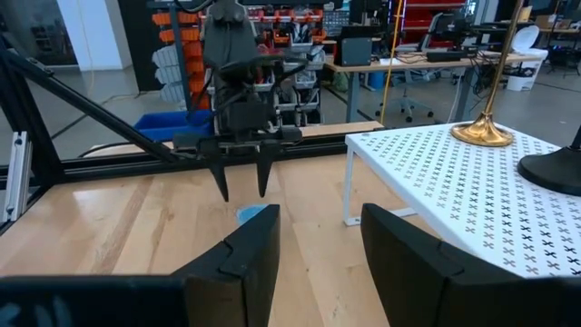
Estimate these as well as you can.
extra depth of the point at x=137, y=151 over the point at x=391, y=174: 34.6 cm
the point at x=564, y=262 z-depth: 18.1 cm
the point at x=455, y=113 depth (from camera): 280.4 cm
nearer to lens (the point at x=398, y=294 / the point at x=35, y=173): The point at x=398, y=294
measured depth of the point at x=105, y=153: 63.6 cm
